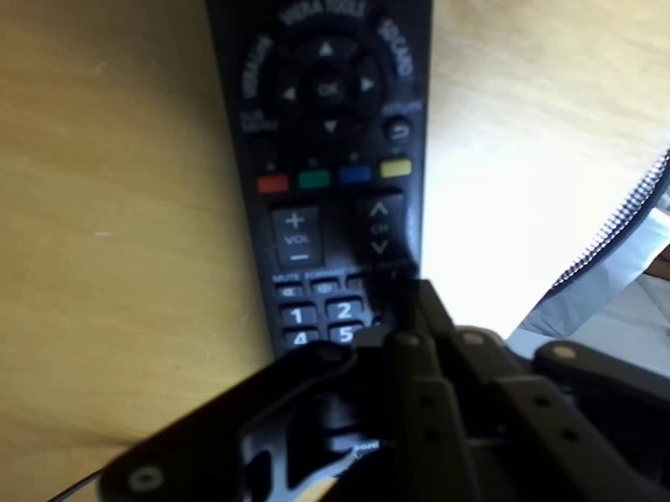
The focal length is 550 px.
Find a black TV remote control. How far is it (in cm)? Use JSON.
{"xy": [320, 46], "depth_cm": 12.7}
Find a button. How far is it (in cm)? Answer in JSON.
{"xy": [294, 221], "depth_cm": 15.6}
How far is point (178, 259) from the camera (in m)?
0.183
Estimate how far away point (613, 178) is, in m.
0.170
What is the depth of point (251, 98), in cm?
13.5
